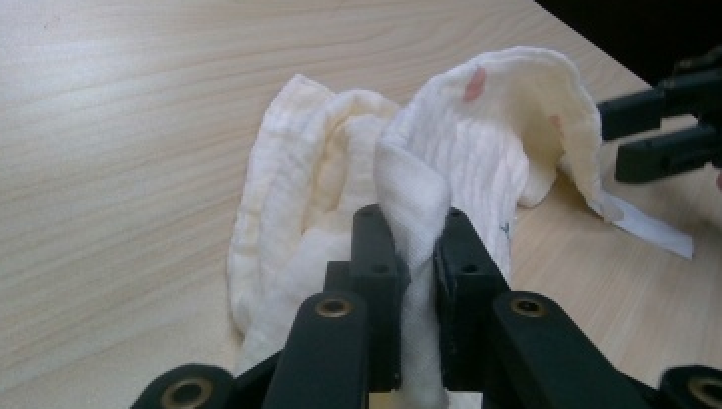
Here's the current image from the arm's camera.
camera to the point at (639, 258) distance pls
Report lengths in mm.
approximately 244 mm
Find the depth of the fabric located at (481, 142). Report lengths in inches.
approximately 8.0 in
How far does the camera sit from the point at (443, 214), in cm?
approximately 9.9 cm
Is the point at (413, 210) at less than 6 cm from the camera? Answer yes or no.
no
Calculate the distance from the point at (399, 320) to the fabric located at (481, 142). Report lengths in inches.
approximately 5.6 in
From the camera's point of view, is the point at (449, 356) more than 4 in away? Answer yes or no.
no
